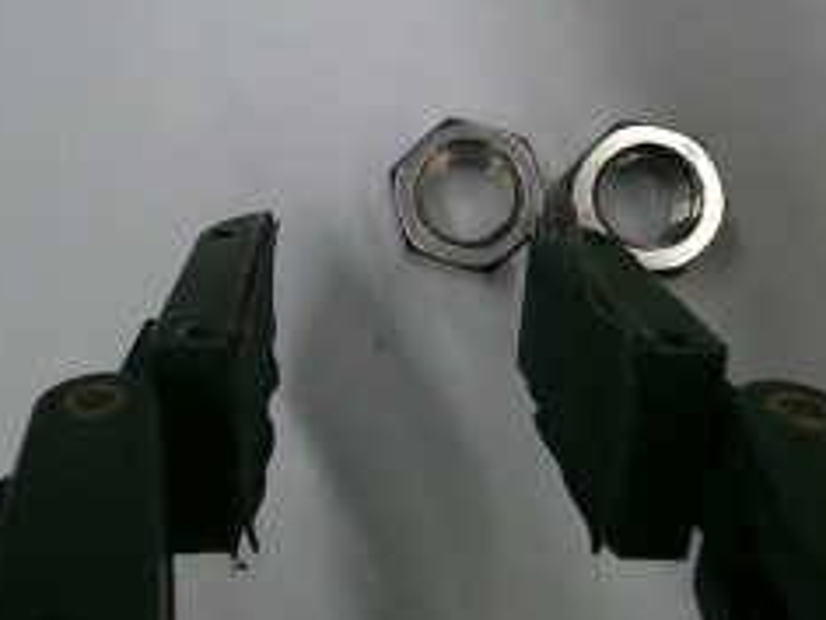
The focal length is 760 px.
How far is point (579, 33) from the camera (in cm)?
12.4
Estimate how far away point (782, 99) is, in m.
0.12
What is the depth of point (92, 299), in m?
0.12
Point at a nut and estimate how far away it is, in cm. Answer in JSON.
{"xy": [463, 141], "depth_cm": 11.4}
